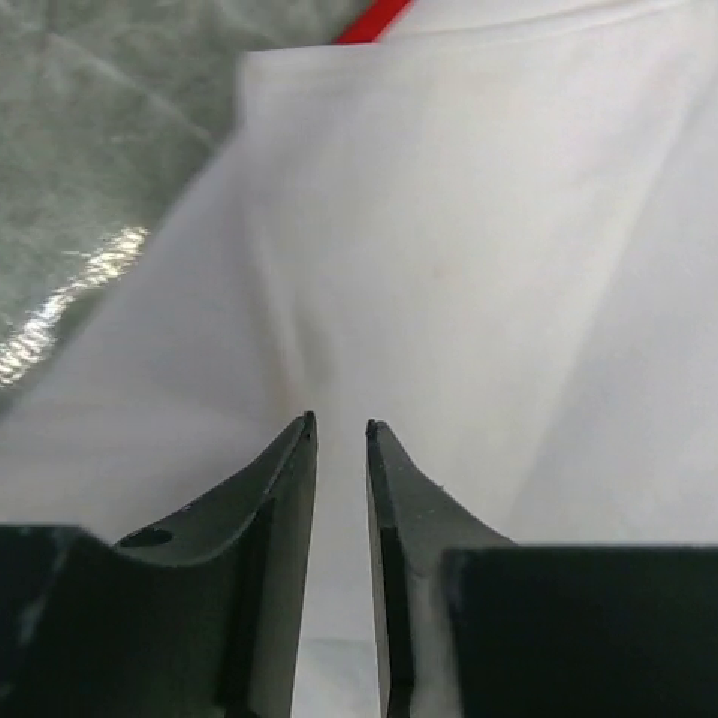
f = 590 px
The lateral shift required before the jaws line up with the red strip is 0.6 cm right.
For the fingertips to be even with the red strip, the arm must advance 9.4 cm.
